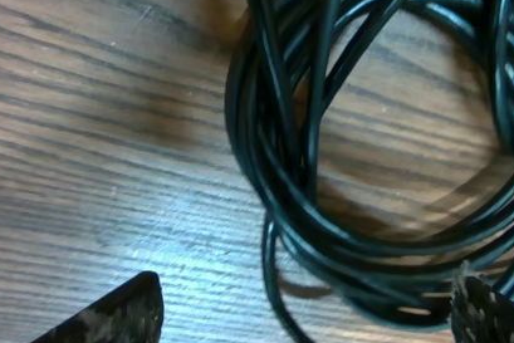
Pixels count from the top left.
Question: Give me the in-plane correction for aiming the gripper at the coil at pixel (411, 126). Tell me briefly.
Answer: Shift 3.3 cm to the right and 2.2 cm up.

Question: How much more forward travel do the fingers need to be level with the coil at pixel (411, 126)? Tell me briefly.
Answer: 5.0 cm from the fingertips.

